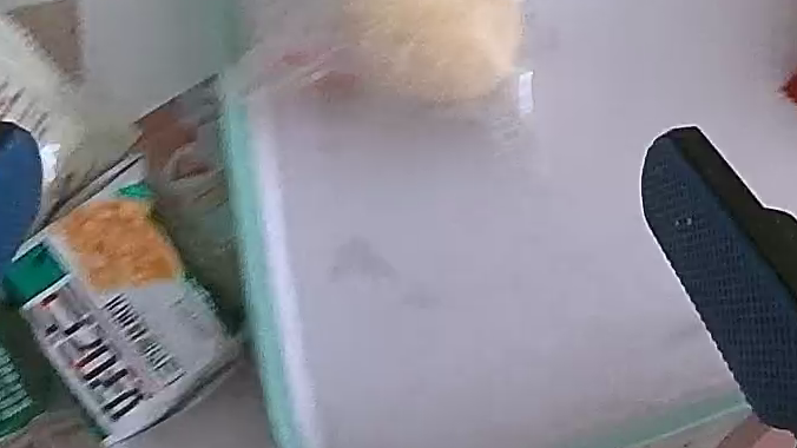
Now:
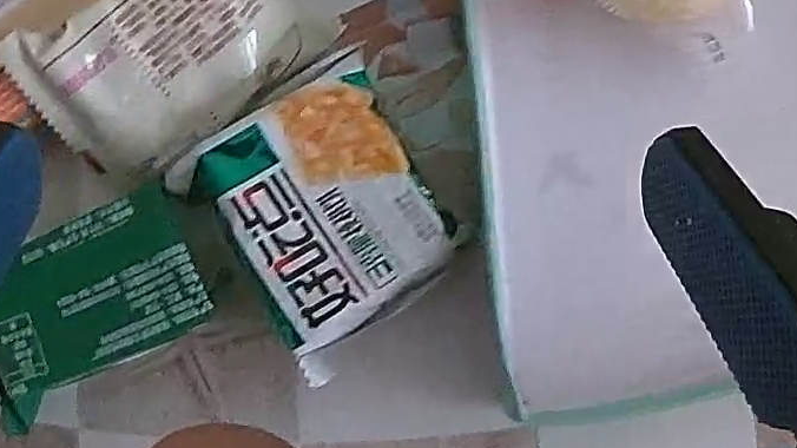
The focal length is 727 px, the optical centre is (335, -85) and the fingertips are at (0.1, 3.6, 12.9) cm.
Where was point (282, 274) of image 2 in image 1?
[82, 374]
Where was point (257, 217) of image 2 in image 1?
[55, 324]
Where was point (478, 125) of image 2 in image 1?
[241, 230]
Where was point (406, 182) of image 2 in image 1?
[182, 286]
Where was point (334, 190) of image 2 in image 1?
[118, 297]
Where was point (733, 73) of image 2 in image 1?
[529, 149]
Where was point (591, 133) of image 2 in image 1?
[379, 221]
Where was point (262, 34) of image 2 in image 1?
[56, 150]
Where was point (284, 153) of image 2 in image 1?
[72, 264]
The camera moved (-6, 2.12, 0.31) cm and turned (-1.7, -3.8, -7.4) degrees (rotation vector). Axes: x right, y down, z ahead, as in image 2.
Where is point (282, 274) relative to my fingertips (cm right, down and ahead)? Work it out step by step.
Same point in image 1: (82, 374)
Lens distortion: too large to triangulate
Depth by eye ≈ 16.5 cm
Right of the camera ≈ -1.3 cm
Down from the camera ≈ 8.9 cm
Offset = (right, down, depth) − fingertips = (-1.3, 8.9, 16.5) − (0.1, 3.6, 12.9) = (-1.4, 5.3, 3.6) cm
Would closing now pinch that exact spot? no
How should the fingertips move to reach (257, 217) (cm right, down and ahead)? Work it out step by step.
Same point in image 1: (55, 324)
Lens distortion: too large to triangulate
Depth by eye ≈ 17.2 cm
Right of the camera ≈ -2.0 cm
Down from the camera ≈ 7.6 cm
Offset = (right, down, depth) − fingertips = (-2.0, 7.6, 17.2) − (0.1, 3.6, 12.9) = (-2.1, 4.0, 4.3) cm
Would closing now pinch that exact spot? no
